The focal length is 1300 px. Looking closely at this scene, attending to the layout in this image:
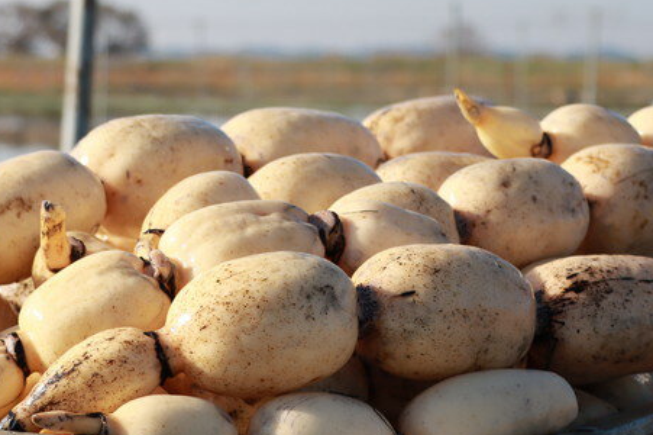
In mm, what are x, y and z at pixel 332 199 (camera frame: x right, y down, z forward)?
(13, -41, 2965)

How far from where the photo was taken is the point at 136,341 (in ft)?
7.35

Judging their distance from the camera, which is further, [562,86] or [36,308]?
[562,86]

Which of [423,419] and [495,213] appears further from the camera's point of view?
[495,213]

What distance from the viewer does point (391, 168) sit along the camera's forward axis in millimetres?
3300

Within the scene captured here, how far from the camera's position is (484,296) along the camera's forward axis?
2.38 metres

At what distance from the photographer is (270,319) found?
7.21ft

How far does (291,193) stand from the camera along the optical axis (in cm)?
297

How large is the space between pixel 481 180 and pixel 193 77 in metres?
49.6

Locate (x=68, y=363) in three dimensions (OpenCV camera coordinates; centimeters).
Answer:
(-44, 25, 222)

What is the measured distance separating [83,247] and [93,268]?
0.88ft

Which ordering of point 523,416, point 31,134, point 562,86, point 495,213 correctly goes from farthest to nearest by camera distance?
point 562,86 → point 31,134 → point 495,213 → point 523,416

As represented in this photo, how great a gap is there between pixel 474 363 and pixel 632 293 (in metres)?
0.45

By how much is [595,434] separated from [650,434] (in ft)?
0.64

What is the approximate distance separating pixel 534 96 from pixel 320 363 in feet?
131

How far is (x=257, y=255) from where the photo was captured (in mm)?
2332

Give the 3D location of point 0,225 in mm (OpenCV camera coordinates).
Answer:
(-712, 18, 2814)

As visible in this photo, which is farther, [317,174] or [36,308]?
[317,174]

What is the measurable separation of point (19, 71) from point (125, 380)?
46.4 meters

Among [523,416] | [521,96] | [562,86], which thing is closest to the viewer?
[523,416]

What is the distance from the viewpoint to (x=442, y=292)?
2.36m

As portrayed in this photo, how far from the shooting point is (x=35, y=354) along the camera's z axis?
8.01 feet

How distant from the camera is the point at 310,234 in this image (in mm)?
2558
